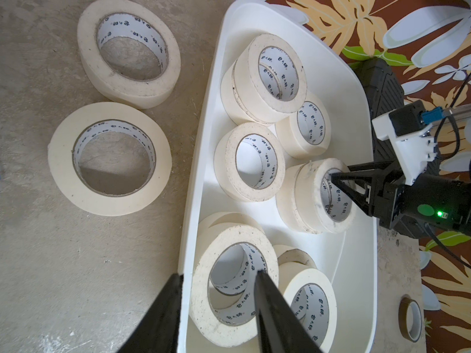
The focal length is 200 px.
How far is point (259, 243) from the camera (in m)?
0.240
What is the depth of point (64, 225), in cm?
21.3
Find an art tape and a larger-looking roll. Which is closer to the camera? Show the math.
Art tape: pixel (252, 134), depth: about 30.3 cm
Larger-looking roll: pixel (252, 72), depth: about 26.9 cm
Compare the depths: 26.9 < 30.3
Answer: larger-looking roll
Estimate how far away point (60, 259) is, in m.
0.207
